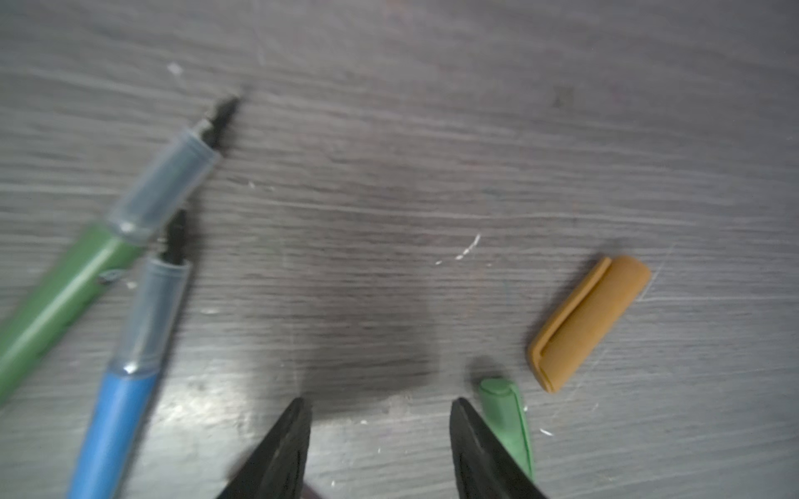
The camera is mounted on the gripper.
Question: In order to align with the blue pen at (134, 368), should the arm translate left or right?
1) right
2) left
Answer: 2

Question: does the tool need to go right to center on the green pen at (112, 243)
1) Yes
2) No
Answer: 2

